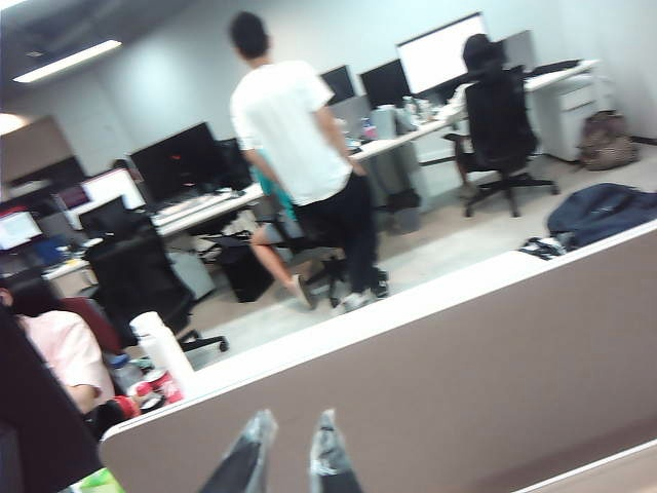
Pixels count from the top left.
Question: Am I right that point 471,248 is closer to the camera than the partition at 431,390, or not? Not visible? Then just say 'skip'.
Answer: no

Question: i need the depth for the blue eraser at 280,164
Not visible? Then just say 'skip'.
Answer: skip

